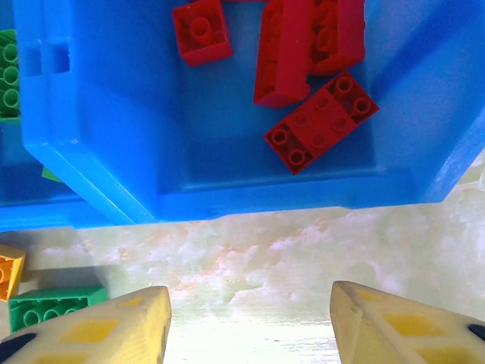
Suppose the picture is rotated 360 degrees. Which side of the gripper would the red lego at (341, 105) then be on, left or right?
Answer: right
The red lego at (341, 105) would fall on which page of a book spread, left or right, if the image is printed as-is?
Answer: right
